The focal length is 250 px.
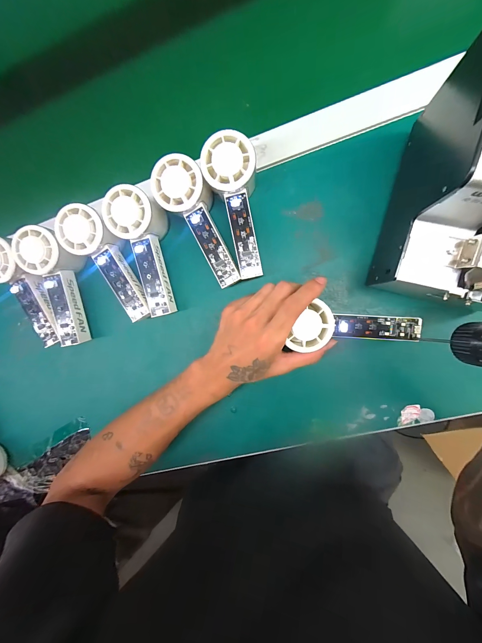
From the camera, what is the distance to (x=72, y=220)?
0.286m

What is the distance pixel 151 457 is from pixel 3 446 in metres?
0.296

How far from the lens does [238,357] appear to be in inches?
10.66

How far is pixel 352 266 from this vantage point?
0.300 m

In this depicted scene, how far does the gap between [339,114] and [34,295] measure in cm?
44.2

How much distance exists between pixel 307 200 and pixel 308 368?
0.693ft

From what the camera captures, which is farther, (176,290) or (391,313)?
(176,290)

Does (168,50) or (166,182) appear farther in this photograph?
(168,50)

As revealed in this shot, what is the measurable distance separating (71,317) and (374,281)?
0.382 metres

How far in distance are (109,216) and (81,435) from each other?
1.034 ft

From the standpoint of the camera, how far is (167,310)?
31.0 cm

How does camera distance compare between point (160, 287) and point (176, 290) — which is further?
point (176, 290)

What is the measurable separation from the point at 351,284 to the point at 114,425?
339 mm

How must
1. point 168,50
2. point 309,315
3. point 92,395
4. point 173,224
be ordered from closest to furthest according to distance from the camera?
point 309,315
point 173,224
point 92,395
point 168,50

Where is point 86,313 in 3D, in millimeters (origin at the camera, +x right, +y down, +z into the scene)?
(-216, -12, 348)

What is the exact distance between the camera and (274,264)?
31.1 cm

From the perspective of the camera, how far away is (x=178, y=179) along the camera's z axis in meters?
0.267

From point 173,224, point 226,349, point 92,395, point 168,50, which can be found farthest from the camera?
point 168,50

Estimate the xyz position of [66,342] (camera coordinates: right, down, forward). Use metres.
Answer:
(-0.225, 0.027, 0.321)

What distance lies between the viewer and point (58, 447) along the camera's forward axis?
0.373 meters

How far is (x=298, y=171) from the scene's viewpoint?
302 millimetres

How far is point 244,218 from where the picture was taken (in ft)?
0.922

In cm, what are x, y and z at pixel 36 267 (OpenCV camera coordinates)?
(-24.6, -6.5, 29.9)
